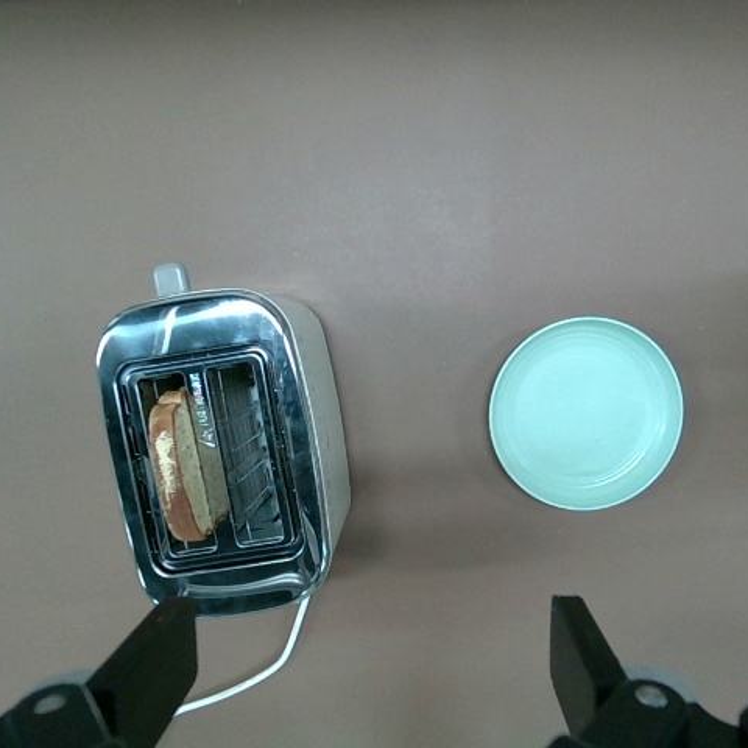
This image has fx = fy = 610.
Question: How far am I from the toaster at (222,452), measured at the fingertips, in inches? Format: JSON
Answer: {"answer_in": 12.8}

